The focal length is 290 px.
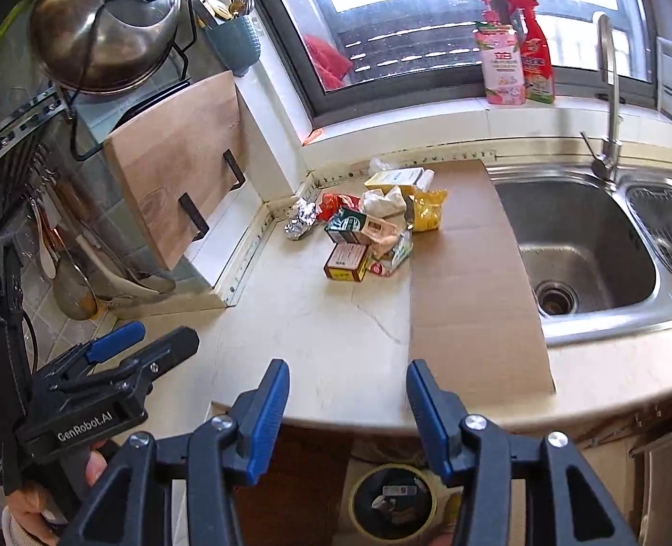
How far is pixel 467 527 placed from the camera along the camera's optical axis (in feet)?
0.14

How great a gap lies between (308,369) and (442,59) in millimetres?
771

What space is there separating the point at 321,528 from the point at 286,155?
1.04 meters

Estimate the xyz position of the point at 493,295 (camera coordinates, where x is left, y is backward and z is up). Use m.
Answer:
(-0.197, -0.329, -0.026)

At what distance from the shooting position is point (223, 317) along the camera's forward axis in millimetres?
505

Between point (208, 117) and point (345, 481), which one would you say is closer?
point (208, 117)

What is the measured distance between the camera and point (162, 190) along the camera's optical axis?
34.1 cm

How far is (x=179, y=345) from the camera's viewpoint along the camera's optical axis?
5.86 inches

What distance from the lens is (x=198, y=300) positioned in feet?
1.74

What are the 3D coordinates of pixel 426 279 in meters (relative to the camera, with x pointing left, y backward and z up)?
(-0.123, -0.387, -0.009)

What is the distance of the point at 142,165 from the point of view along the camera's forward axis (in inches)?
11.45

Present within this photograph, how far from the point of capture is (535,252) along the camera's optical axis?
22.67 inches

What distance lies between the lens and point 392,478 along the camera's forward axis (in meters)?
0.76

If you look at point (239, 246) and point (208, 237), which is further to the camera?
point (239, 246)

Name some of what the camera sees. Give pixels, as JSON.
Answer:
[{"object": "pot lid", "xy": [103, 29]}]

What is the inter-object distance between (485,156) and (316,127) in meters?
0.44

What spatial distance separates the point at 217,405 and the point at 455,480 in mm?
408

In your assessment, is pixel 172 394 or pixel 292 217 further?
pixel 292 217
